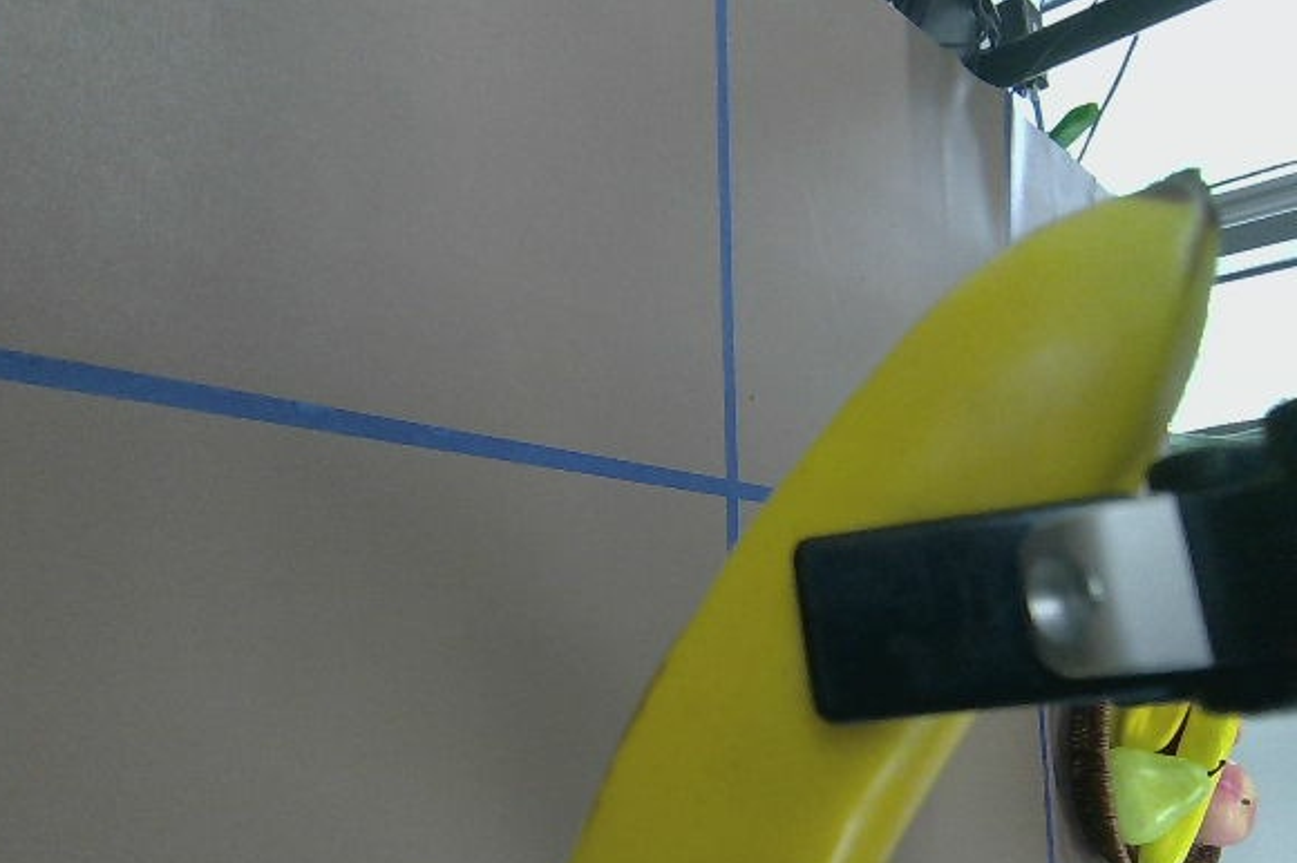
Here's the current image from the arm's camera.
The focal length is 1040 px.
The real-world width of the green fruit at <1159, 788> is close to 0.07m.
